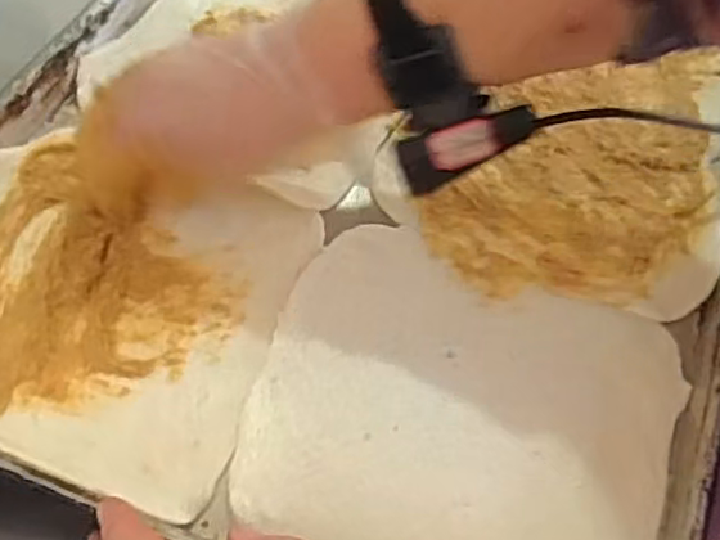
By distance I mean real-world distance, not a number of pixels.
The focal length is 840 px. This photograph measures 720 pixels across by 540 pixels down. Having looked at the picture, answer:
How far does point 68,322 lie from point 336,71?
0.176 meters

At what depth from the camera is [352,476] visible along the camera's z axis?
1.202ft

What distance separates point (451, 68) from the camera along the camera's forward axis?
36.1 cm

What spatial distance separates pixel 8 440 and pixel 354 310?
0.161 metres

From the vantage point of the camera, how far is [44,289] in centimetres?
41.7

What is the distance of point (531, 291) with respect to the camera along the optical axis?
42.3cm

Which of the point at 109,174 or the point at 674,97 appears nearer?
the point at 109,174

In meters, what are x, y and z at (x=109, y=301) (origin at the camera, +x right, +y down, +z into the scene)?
(-0.119, 0.015, 0.418)

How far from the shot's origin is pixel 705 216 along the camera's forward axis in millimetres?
448

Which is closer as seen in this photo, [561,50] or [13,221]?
[561,50]

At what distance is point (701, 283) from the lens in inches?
16.57

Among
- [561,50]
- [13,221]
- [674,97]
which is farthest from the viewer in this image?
[674,97]

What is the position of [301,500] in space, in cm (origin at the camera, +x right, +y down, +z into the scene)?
(-2.4, 9.6, 35.9)

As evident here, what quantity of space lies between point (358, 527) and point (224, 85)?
0.198m

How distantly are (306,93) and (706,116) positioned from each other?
282 millimetres

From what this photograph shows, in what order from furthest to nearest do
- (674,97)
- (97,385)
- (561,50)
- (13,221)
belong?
(674,97) → (13,221) → (97,385) → (561,50)

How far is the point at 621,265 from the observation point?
16.92 inches

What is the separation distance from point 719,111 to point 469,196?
182 millimetres

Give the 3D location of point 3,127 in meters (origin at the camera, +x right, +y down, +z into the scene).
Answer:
(-0.193, -0.078, 0.472)

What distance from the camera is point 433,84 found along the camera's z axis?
0.366 meters

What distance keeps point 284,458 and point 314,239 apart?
0.122 metres

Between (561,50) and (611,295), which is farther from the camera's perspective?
(611,295)

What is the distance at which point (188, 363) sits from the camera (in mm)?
397
